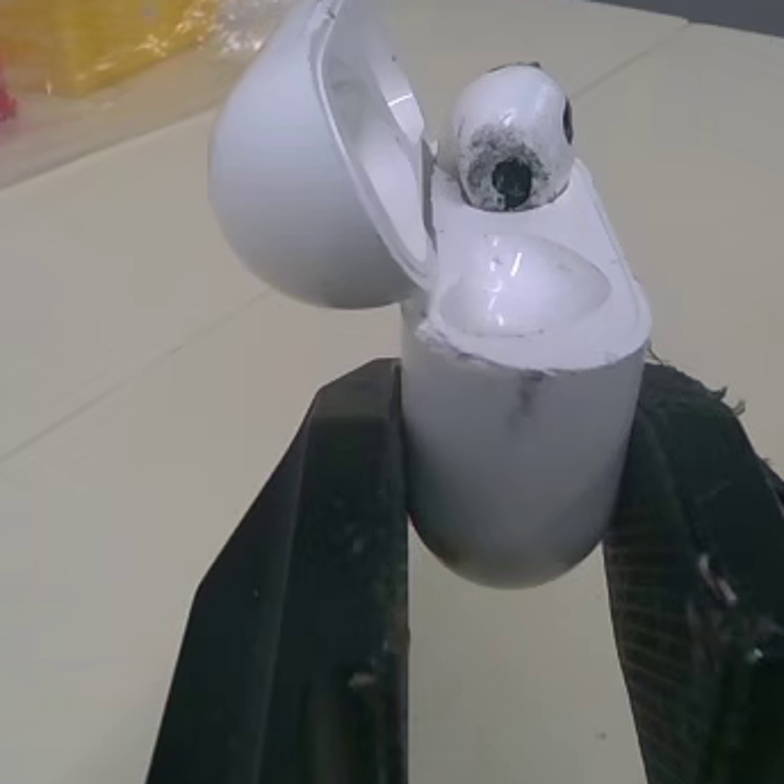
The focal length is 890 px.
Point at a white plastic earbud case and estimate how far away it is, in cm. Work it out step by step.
Pixel: (525, 308)
Edges: (288, 22), (610, 516)
Apparent span = sqrt((610 - 288)^2 + (516 - 22)^2) = 590 px
Physical span ≈ 5.0 cm
Depth = focal length * physical span / apparent span = 890 * 5.0 / 590 = 7.5 cm
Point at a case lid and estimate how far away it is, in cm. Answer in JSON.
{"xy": [322, 158], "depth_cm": 6.5}
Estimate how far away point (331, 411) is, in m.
0.076
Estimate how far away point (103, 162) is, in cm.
40.6
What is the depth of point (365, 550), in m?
0.063
